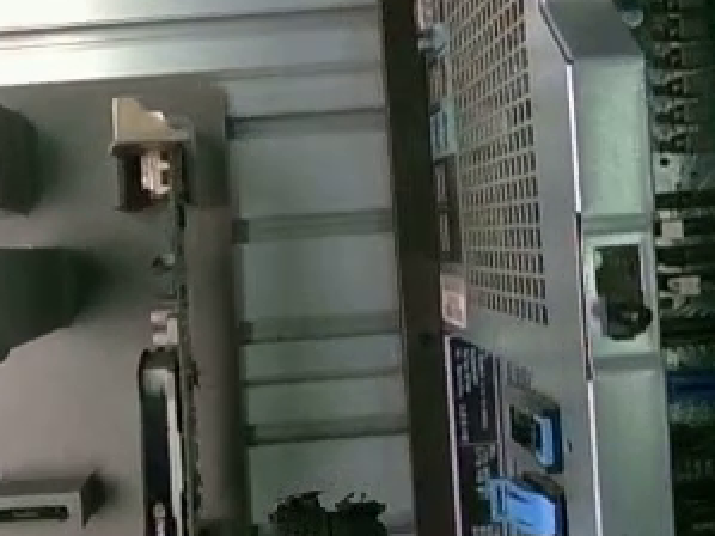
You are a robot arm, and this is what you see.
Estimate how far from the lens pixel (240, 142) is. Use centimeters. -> It's roughly 36.1 cm from the lens.
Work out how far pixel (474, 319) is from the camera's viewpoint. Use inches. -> 12.0 in from the camera.
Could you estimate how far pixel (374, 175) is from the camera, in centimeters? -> Depth: 36.6 cm.
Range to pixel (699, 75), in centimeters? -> Depth: 35.8 cm.
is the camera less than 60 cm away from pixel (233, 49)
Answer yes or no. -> Yes.
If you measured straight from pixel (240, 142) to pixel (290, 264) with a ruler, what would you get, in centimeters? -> My estimate is 5.1 cm.
